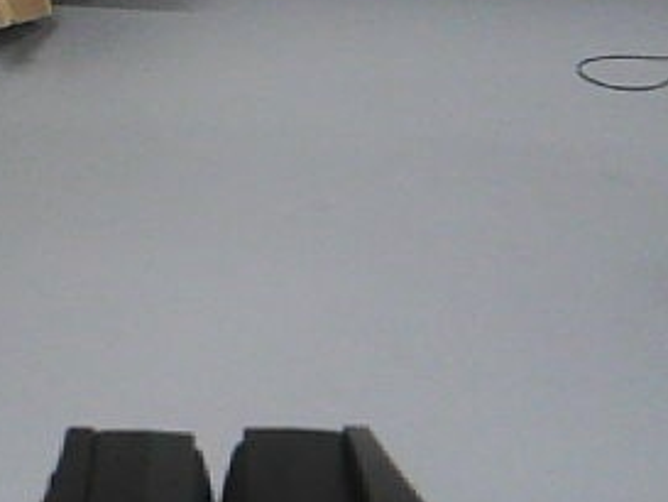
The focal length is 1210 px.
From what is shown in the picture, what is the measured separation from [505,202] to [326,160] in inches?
11.64

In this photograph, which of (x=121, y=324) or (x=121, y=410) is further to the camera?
(x=121, y=324)

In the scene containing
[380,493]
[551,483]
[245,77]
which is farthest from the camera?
[245,77]

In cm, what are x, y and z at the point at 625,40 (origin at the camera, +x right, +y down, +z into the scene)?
(57.7, -42.2, 247.6)

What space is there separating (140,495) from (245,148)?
1926 mm

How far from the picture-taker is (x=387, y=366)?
5.179 feet

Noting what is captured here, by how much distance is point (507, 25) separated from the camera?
2512 millimetres

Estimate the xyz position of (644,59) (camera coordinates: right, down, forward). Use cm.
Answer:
(59.6, -37.2, 240.5)

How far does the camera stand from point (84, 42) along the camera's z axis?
2321 millimetres

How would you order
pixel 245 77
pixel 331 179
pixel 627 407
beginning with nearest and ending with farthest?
pixel 627 407, pixel 331 179, pixel 245 77

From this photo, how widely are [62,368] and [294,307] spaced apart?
333 millimetres

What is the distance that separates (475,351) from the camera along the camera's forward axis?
5.308 ft

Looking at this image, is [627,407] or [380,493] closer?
[380,493]

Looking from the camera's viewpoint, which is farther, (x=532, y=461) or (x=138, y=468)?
(x=532, y=461)

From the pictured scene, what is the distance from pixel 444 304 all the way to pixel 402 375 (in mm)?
169

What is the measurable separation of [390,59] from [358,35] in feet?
0.38

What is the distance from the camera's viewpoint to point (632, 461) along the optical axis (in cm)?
147.4

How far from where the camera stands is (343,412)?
58.00 inches

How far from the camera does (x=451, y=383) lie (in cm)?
156.2

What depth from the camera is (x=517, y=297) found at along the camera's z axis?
1729 mm

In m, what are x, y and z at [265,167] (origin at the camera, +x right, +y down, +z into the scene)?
(-0.112, -0.137, 1.974)

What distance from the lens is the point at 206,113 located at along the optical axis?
2.11 metres

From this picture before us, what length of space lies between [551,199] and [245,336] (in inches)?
23.91
